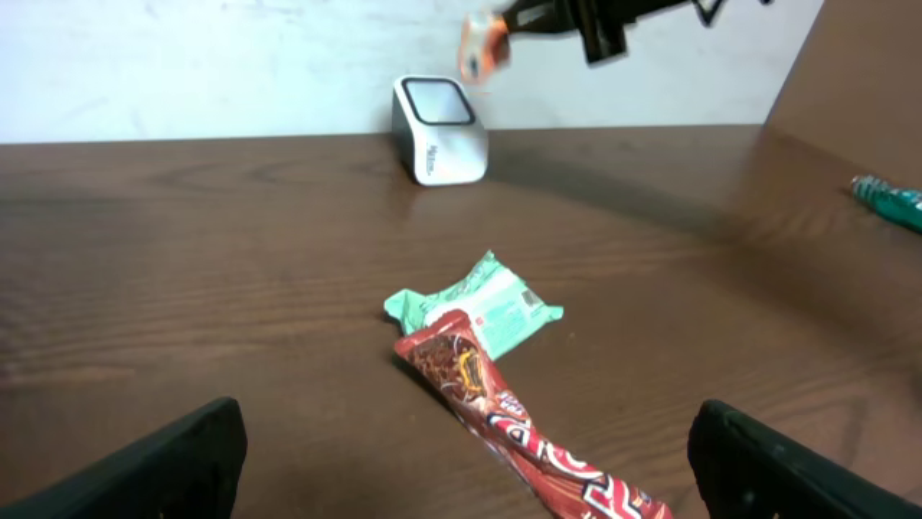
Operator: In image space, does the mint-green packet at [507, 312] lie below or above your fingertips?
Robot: Above.
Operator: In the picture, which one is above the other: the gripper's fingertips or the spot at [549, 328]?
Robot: The spot at [549, 328].
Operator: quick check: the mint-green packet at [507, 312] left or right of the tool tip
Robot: Right.
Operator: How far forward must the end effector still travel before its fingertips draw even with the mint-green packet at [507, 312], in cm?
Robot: Approx. 21.8 cm.
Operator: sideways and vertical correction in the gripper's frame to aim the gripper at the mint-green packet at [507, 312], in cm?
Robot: Right 3.1 cm; down 11.1 cm.
